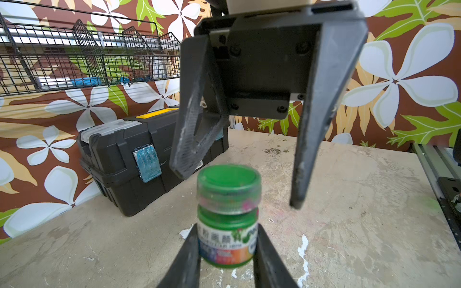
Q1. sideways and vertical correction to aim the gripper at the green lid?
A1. 0.00 meters to the right and 0.04 meters up

